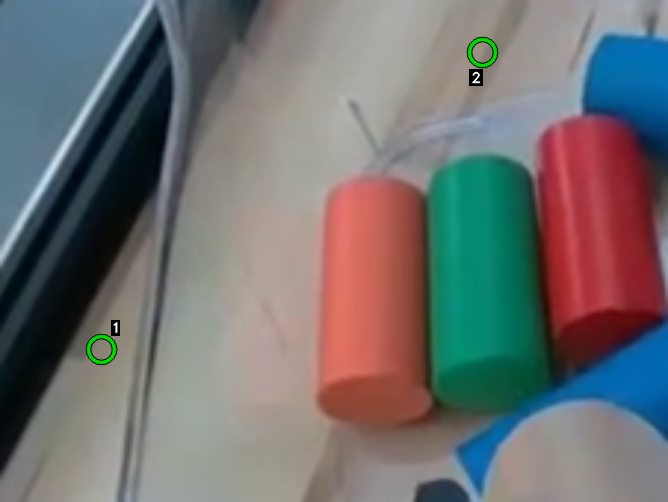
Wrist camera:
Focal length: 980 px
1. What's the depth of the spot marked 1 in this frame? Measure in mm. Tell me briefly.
Around 323 millimeters.
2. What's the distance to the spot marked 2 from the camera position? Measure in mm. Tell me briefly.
Depth: 329 millimeters.
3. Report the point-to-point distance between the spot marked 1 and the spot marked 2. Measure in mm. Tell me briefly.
Around 154 millimeters.
